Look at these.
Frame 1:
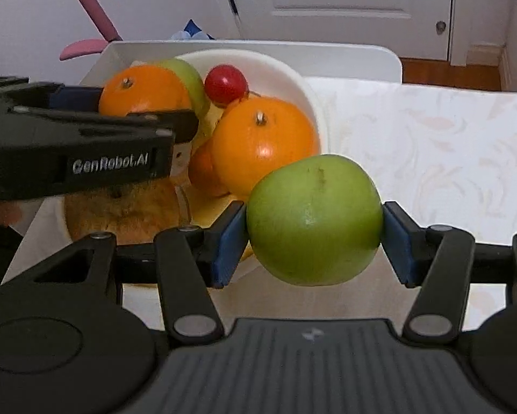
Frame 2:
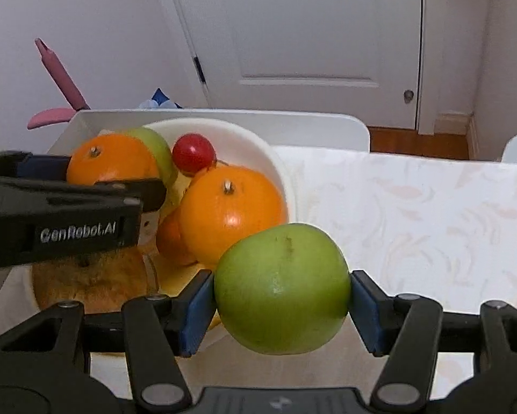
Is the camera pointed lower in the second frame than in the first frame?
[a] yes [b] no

[b]

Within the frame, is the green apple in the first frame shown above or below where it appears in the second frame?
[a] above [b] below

[a]

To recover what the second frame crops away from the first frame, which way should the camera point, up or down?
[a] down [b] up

[a]

